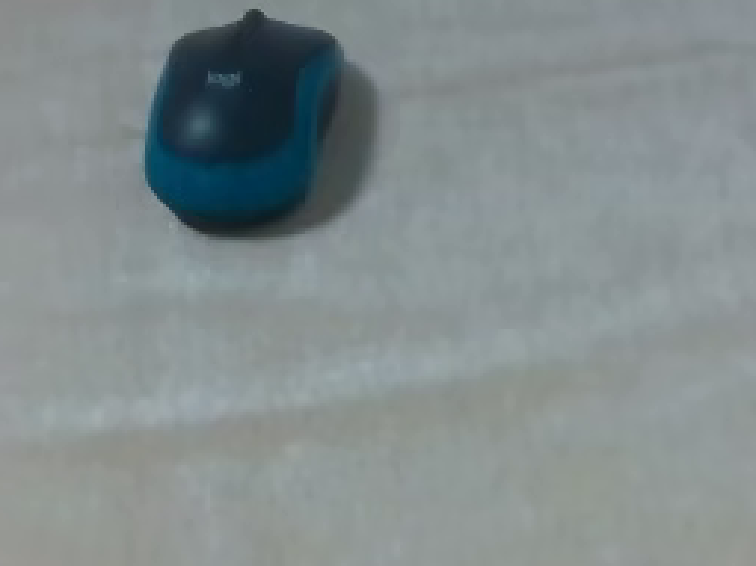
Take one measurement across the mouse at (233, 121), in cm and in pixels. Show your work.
Physical span ~ 5.3 cm
Edges: (156, 100), (322, 146)
Apparent span = sqrt((322 - 156)**2 + (146 - 100)**2) = 172 px
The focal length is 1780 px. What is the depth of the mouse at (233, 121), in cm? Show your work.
Distance = focal length * physical span / apparent span = 1780 * 5.3 / 172 = 54.8 cm
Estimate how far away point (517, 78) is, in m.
0.608
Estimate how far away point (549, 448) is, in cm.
49.1
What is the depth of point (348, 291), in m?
0.541
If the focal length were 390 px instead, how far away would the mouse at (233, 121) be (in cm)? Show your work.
Distance = focal length * physical span / apparent span = 390 * 5.3 / 172 = 12.0 cm
